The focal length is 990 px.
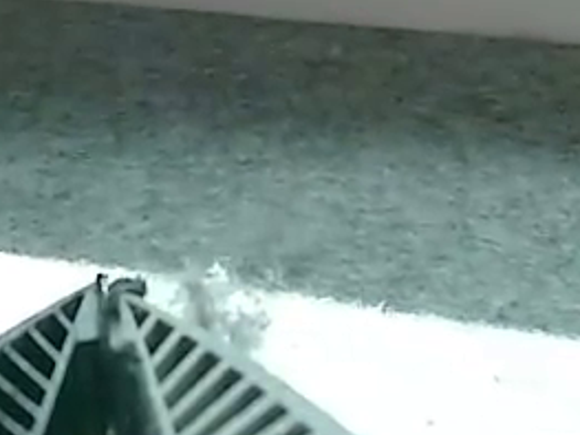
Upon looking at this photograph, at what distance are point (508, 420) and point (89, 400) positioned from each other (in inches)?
7.37

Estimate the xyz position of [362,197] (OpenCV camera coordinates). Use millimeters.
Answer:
(26, -7, 363)

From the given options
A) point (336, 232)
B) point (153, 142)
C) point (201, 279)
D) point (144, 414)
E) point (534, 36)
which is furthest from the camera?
point (534, 36)

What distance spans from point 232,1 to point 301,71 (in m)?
0.07

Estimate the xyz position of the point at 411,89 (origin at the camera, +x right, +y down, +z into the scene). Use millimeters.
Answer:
(50, -54, 425)

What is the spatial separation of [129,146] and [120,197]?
0.107 ft

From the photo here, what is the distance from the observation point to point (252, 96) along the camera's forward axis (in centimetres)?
41.4

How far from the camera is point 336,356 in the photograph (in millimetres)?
299

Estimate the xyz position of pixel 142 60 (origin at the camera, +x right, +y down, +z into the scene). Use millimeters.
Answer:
(-65, -69, 435)

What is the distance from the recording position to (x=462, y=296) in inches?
12.73

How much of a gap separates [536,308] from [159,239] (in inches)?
4.79

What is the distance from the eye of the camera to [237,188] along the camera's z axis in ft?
1.19

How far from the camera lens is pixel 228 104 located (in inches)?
16.10

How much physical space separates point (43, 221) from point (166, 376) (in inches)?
9.44

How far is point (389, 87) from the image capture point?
0.42 meters

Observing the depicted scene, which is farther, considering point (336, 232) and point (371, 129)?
point (371, 129)

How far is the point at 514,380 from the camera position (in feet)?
0.97

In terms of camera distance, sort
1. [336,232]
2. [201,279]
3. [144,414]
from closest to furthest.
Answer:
1. [144,414]
2. [201,279]
3. [336,232]

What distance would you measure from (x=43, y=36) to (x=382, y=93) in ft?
0.52

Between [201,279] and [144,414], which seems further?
[201,279]

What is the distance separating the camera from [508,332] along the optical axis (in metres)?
0.31

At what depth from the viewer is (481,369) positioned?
0.30m
